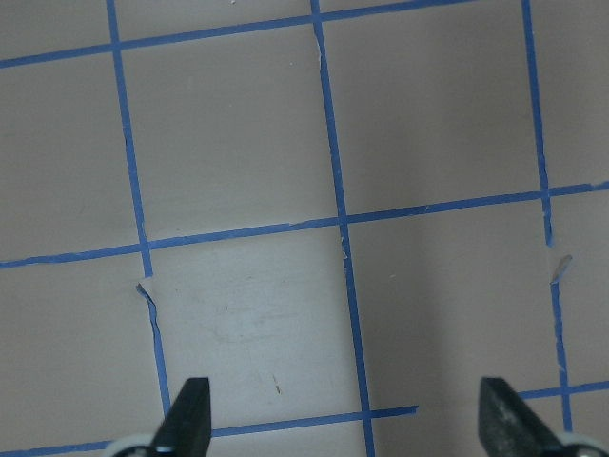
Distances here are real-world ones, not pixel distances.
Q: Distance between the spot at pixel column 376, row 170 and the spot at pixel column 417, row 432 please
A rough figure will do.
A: around 32 cm
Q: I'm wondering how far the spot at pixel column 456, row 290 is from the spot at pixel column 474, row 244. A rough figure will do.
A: around 6 cm
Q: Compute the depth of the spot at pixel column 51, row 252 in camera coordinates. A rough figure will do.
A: around 53 cm
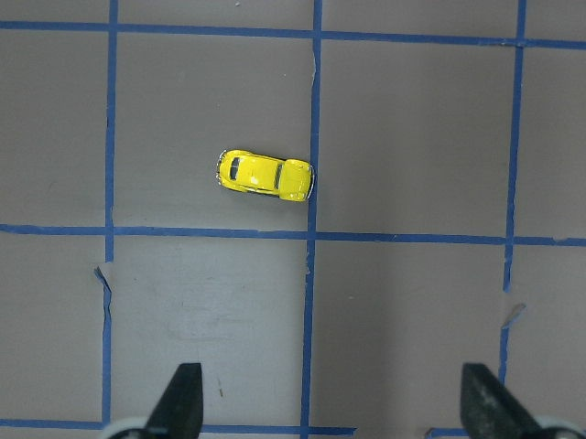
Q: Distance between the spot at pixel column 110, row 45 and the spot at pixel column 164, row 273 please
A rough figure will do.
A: around 28 cm
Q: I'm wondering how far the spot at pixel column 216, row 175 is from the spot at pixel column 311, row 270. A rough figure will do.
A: around 16 cm
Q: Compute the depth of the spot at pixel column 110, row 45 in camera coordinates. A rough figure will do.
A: around 50 cm
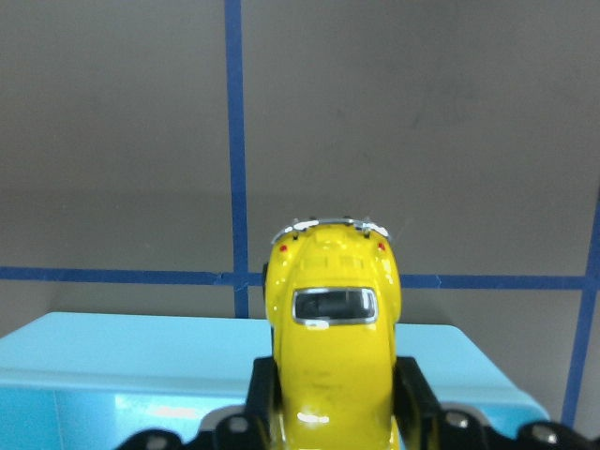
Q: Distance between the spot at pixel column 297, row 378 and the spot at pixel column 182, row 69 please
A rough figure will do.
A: around 21 cm
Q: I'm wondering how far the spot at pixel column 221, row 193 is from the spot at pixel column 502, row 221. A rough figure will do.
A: around 19 cm
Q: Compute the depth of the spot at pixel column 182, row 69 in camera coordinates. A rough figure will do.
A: around 27 cm
